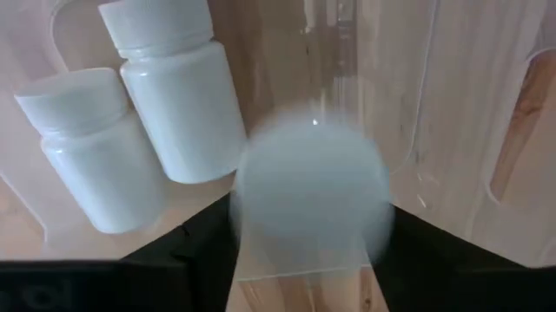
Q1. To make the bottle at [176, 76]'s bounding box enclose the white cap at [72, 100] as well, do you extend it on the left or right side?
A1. left

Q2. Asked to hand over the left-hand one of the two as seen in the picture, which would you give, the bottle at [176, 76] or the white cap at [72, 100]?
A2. the white cap

